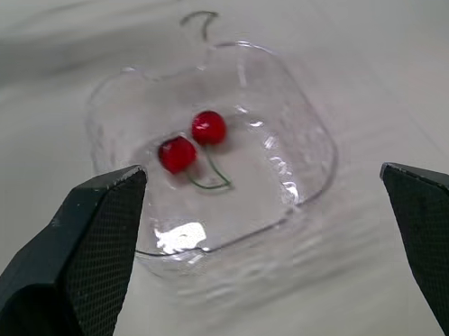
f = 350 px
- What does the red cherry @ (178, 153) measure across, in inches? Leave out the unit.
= 1
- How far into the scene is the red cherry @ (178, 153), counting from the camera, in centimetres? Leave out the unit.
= 28
